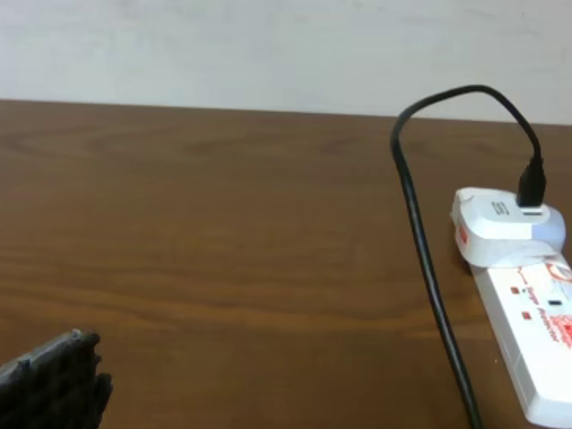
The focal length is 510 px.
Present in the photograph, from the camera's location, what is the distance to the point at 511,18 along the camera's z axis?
1.767 ft

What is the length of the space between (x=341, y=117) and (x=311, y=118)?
0.04 metres

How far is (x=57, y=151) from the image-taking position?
21.18 inches

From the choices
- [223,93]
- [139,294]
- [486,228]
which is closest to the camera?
[486,228]

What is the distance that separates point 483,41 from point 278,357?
17.38 inches

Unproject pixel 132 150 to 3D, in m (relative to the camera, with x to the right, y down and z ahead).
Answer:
(-0.155, -0.066, 0.538)

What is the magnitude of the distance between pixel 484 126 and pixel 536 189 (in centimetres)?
27.0

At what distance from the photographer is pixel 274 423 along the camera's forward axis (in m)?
0.27

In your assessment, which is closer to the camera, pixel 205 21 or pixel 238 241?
pixel 238 241

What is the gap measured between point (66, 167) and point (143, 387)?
28.7 cm

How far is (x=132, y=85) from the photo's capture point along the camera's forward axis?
2.025 ft

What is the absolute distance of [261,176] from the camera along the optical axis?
0.48m

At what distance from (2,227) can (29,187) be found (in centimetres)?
6.1

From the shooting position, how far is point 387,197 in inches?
17.70

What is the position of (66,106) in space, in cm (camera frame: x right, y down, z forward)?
(-26.1, -13.1, 63.8)

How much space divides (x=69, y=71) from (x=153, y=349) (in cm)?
42.1

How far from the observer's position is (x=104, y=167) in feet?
1.66

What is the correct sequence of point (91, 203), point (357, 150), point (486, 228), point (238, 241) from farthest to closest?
point (357, 150), point (91, 203), point (238, 241), point (486, 228)

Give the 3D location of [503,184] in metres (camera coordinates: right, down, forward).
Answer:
(0.206, -0.028, 0.462)

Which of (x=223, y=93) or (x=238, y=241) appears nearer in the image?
(x=238, y=241)

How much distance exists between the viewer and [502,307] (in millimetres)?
306

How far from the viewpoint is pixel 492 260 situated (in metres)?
0.33
